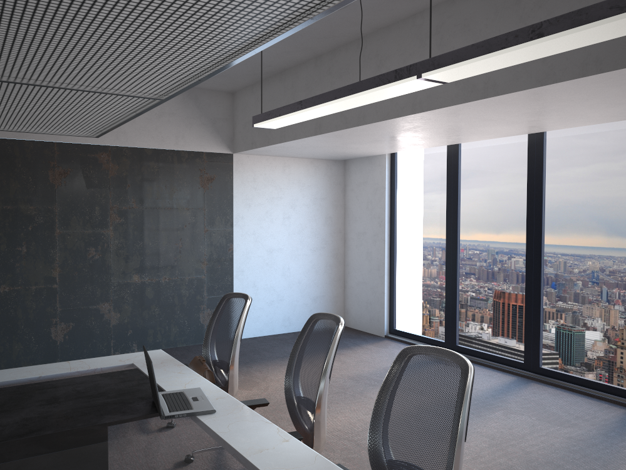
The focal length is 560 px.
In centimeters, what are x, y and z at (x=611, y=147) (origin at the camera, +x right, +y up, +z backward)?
(277, 81, -517)

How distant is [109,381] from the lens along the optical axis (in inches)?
127

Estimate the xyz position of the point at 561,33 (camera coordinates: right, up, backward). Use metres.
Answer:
(1.02, 0.83, -2.30)

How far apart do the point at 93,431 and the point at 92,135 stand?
2.44 meters

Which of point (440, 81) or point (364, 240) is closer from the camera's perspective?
point (440, 81)

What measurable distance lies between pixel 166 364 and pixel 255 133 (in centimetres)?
398

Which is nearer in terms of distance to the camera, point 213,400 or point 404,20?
point 213,400

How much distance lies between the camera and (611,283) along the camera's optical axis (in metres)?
5.19

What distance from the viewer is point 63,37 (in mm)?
1890

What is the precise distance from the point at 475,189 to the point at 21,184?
5.15 m

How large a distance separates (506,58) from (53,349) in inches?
230

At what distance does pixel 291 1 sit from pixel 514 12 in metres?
2.72

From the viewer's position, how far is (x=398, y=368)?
2363 mm

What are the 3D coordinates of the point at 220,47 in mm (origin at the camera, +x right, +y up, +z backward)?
(-332, 674, -2003)

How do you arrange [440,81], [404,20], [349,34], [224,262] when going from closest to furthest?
[440,81] < [404,20] < [349,34] < [224,262]

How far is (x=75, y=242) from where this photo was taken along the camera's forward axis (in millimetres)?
6474

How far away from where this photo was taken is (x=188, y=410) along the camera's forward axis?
8.73 ft

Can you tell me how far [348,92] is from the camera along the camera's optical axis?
11.6 feet

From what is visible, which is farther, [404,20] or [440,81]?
[404,20]

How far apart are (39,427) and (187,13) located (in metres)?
1.96

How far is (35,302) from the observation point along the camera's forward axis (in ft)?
20.6

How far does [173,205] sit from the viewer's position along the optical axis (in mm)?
7099

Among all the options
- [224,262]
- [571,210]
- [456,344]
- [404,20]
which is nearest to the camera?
[404,20]
